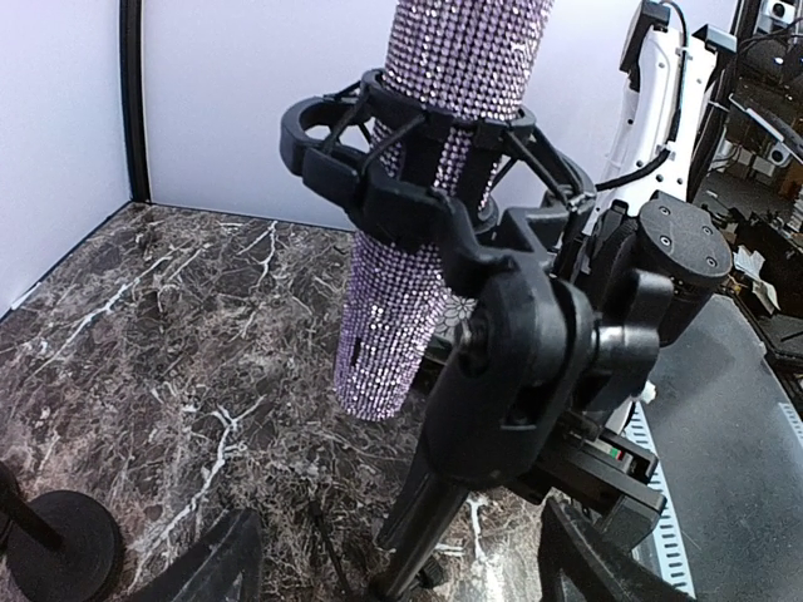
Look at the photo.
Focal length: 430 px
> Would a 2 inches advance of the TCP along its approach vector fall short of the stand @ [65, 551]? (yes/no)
yes
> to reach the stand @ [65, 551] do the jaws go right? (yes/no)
no
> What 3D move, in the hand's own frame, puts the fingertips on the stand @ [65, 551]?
9.9 inches to the left; 7.0 inches down; 2.5 inches forward
